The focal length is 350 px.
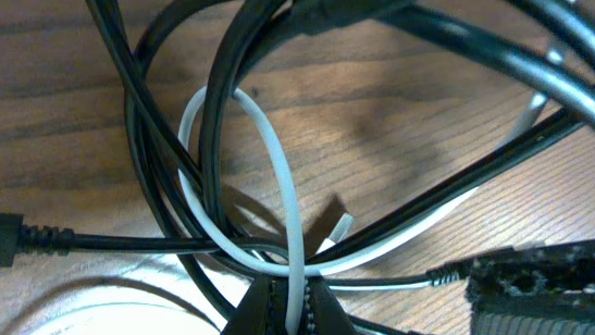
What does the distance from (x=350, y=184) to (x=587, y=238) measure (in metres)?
0.188

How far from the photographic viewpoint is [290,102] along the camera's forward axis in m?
0.132

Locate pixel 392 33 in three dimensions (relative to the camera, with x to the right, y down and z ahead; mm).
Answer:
(39, -56, 147)

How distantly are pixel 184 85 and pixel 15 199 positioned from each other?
6.0 centimetres

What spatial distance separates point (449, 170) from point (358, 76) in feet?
0.221

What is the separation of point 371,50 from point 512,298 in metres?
0.101

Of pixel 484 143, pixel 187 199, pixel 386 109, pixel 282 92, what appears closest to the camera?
pixel 187 199

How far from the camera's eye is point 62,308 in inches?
4.24

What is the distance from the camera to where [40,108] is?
9.9 cm

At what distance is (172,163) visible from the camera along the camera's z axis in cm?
11.3

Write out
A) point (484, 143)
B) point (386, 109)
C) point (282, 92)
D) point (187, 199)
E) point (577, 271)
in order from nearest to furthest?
point (577, 271), point (187, 199), point (282, 92), point (386, 109), point (484, 143)

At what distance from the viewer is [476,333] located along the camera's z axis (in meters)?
0.088

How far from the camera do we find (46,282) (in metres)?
0.105

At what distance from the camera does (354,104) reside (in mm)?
143

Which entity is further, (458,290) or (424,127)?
(458,290)

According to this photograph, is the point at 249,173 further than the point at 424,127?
No

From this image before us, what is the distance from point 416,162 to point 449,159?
0.069 ft

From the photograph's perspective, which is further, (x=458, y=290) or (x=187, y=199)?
(x=458, y=290)

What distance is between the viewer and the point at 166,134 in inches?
4.04

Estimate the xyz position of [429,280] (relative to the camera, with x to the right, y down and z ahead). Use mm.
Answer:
(60, 52, 163)

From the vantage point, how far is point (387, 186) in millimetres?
156

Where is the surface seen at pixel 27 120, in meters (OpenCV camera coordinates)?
(-0.077, -0.014, 0.098)

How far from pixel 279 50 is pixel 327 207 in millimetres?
64
